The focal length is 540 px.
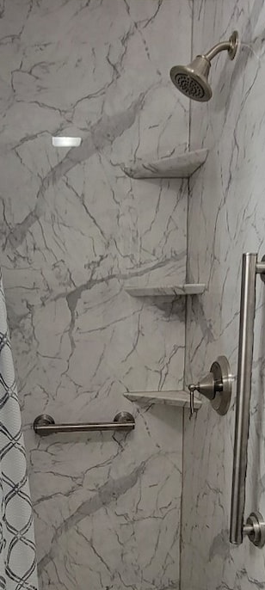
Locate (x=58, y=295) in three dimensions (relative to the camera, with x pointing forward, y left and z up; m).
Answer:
(2.01, 0.27, -0.01)

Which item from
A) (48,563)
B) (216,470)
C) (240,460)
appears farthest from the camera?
(48,563)

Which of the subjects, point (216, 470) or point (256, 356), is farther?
point (216, 470)

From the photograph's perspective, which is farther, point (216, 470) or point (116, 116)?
point (116, 116)

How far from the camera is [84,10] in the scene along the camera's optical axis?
81.0 inches

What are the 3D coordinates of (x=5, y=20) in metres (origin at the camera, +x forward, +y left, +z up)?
(2.02, 0.43, 0.88)

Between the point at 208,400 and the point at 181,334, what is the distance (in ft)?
1.49

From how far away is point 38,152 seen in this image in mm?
2014

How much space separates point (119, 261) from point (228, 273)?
0.57 meters

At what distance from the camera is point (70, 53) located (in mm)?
2043

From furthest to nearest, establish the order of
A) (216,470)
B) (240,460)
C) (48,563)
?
(48,563), (216,470), (240,460)

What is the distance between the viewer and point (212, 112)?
5.91 ft

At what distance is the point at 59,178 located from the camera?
2.02 meters

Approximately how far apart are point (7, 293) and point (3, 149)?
488 mm

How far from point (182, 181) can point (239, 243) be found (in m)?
0.66

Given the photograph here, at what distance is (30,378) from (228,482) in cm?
86

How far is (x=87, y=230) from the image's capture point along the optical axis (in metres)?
2.03

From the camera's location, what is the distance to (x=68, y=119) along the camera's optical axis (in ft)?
6.67

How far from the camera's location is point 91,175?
6.68ft

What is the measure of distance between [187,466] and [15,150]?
4.20 ft

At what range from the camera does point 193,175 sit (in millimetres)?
2029

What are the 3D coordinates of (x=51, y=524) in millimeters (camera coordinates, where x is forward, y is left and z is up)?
(1978, 315, -892)

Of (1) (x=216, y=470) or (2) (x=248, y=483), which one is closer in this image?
(2) (x=248, y=483)
